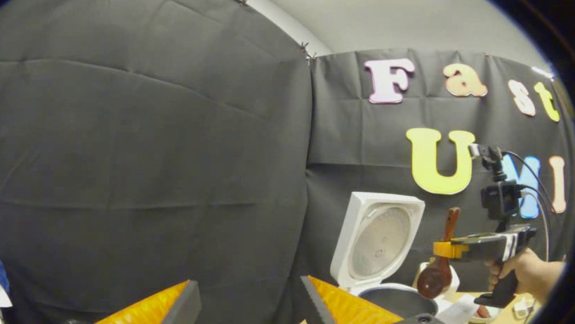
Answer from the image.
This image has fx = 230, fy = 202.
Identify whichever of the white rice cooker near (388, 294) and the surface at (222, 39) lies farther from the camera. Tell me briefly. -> The more distant is the surface at (222, 39).
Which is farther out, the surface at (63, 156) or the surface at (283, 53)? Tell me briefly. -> Probably the surface at (283, 53).
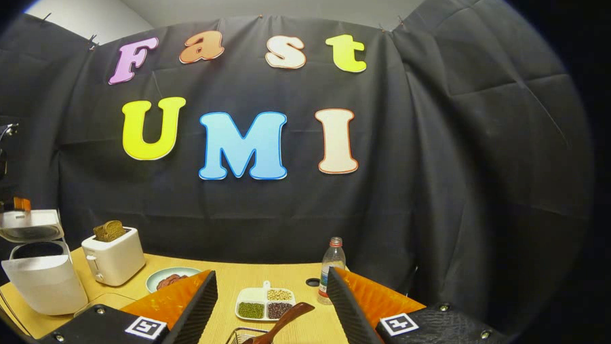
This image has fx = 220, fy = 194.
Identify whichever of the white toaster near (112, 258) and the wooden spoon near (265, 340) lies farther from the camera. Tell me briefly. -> The more distant is the white toaster.
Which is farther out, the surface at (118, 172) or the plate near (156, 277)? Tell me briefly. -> Probably the surface at (118, 172).
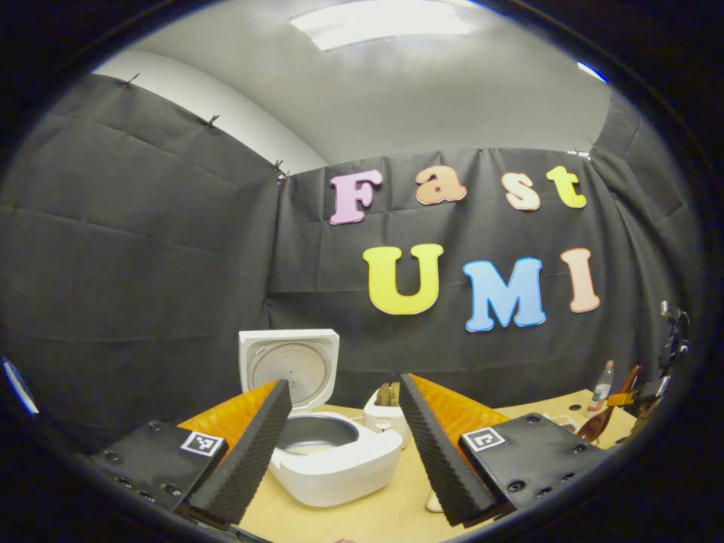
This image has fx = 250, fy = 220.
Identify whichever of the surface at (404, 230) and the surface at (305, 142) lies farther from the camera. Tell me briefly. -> The more distant is the surface at (305, 142).
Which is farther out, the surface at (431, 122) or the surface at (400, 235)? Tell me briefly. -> Probably the surface at (431, 122).
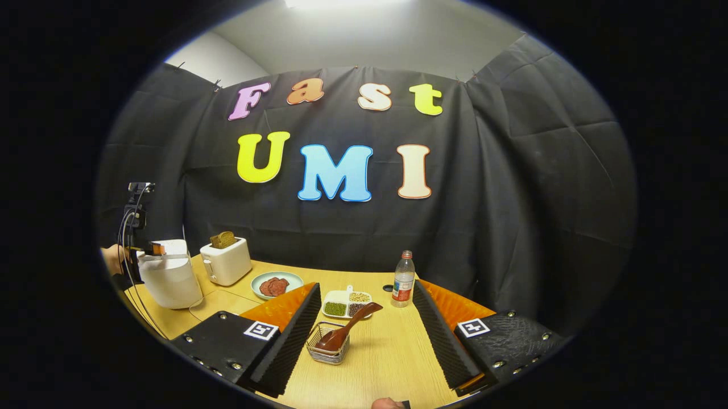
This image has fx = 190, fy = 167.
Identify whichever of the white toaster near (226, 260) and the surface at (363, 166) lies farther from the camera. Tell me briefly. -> The more distant is the surface at (363, 166).
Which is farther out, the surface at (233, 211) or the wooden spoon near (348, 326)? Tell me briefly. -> Probably the surface at (233, 211).
